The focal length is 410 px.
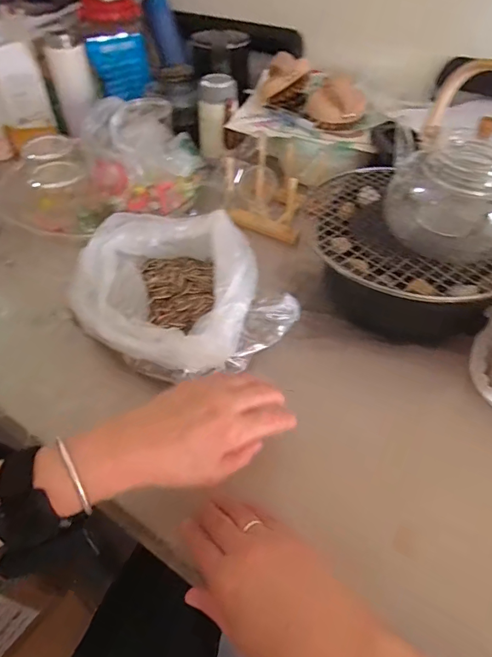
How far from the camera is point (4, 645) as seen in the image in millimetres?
578

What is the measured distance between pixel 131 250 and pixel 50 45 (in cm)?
54.5

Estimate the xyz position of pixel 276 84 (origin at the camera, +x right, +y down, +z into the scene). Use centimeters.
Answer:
(5.7, -45.1, 75.9)

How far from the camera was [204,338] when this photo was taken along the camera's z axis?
0.441m

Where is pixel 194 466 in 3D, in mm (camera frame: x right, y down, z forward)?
(-40, 106, 313)

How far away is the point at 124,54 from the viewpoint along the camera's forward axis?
954mm

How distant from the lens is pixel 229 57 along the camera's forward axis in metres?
0.813

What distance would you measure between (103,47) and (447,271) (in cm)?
91.0

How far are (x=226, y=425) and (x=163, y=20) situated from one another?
3.351 ft

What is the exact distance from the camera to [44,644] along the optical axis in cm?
63.7

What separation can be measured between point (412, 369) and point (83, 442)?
0.364 m

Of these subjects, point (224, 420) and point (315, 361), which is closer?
point (224, 420)

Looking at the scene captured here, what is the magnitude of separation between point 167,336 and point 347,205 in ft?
0.998

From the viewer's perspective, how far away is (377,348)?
1.651ft

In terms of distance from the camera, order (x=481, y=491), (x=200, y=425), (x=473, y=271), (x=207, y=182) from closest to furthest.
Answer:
1. (x=200, y=425)
2. (x=481, y=491)
3. (x=473, y=271)
4. (x=207, y=182)

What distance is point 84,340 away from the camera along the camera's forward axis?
0.490 metres

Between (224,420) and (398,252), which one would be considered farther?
(398,252)

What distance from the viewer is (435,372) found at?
1.551 ft

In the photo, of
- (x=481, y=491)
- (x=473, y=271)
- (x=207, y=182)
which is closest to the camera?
(x=481, y=491)

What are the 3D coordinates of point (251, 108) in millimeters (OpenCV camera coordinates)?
(11, -414, 772)

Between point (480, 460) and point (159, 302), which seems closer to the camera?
point (480, 460)

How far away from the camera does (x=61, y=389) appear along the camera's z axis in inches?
18.16

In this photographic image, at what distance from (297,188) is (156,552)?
0.481m
